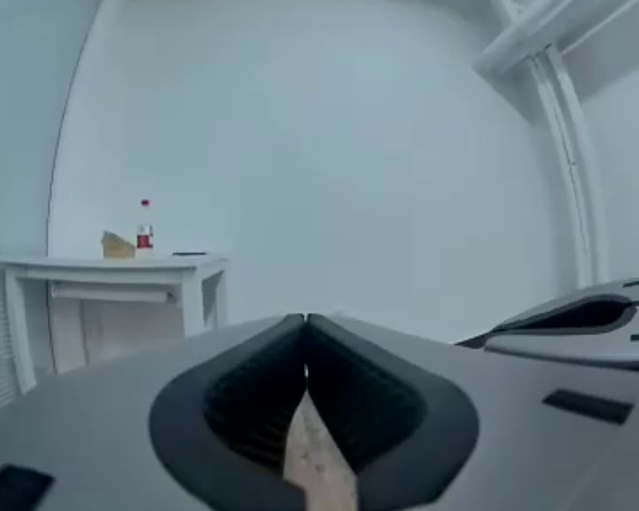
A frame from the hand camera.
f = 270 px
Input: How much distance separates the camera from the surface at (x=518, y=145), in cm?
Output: 163.6
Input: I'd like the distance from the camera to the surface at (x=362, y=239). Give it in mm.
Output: 1472
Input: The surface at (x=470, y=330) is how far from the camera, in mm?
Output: 1624
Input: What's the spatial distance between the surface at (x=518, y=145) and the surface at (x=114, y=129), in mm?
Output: 2699
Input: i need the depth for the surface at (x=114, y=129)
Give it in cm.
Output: 114.7
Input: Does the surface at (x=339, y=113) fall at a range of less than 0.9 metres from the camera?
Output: no
